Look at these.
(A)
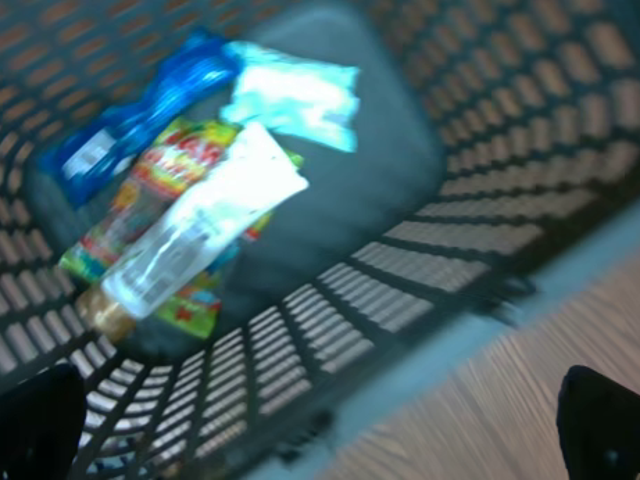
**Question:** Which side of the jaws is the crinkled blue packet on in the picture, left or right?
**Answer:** Left.

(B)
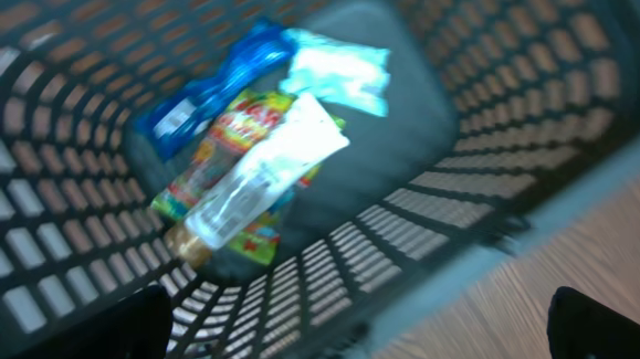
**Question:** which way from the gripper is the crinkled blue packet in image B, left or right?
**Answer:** Left.

